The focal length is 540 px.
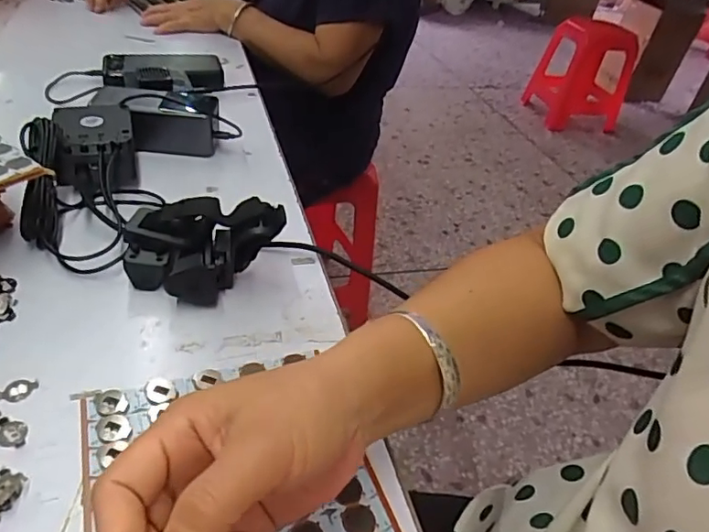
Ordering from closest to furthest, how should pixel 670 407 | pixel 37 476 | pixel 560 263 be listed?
1. pixel 670 407
2. pixel 37 476
3. pixel 560 263

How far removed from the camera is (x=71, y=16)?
2.865 ft

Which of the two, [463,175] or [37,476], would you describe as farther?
[463,175]

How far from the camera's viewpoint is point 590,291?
34.4 cm

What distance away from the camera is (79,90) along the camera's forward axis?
25.28 inches

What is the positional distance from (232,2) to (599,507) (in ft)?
2.748

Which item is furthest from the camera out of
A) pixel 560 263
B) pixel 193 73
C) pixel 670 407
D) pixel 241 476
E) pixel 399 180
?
pixel 399 180

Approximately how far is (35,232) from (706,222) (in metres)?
0.441

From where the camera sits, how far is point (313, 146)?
971mm

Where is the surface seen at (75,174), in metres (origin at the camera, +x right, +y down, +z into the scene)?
(-0.251, -0.083, 0.457)

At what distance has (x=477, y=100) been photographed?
2610mm

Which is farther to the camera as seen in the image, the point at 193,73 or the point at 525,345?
the point at 193,73

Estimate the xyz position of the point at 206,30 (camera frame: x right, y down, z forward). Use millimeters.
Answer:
(-254, -402, 872)

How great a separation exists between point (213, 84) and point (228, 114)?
1.99 inches

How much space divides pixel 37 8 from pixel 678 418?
110.5cm

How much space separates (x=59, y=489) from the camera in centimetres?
28.8

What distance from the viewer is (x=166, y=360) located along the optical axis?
0.364 metres

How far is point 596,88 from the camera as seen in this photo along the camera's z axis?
2.498m

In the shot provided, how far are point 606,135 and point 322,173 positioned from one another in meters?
1.849

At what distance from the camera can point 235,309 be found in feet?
1.322

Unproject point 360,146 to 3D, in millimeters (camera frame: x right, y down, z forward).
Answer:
(9, -236, 1039)

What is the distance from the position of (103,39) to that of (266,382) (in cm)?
81.4
